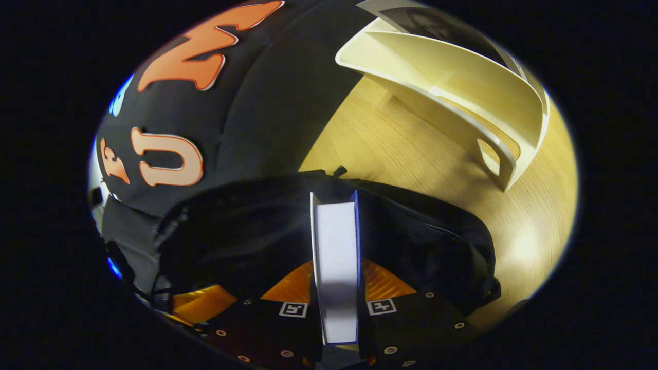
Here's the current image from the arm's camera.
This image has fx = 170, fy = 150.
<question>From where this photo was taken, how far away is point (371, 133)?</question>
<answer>around 344 mm</answer>
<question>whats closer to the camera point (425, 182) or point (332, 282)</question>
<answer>point (332, 282)</answer>
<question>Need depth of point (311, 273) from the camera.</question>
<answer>around 114 mm</answer>
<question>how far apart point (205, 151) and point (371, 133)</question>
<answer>around 475 mm</answer>
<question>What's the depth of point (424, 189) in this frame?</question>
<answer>around 229 mm</answer>
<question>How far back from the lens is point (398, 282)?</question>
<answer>around 90 mm</answer>
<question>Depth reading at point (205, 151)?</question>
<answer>around 389 mm</answer>
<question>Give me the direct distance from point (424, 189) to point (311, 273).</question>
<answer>around 213 mm</answer>
